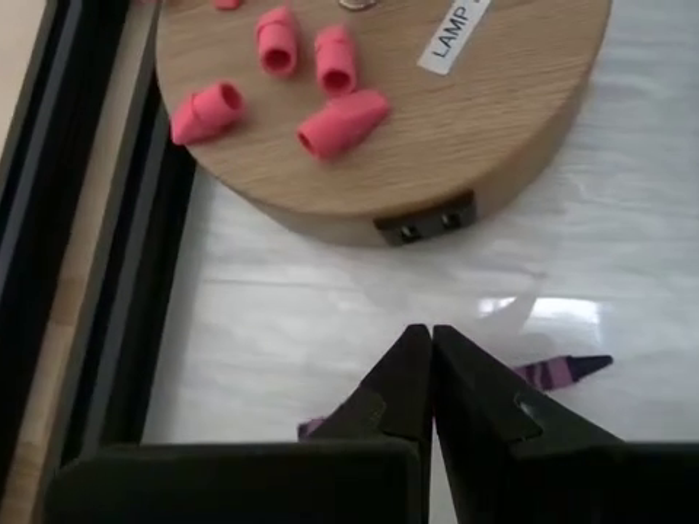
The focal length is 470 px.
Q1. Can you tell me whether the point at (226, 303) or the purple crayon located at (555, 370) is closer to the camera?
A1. The purple crayon located at (555, 370), by the look of it.

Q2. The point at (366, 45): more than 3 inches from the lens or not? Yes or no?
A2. Yes

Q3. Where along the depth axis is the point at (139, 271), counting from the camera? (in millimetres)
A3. Approximately 157 millimetres.

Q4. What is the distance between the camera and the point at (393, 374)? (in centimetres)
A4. Estimated at 7.9 centimetres.

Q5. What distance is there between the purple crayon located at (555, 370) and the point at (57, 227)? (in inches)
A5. About 6.8 inches apart.

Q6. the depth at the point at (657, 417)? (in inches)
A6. Depth: 4.7 inches.

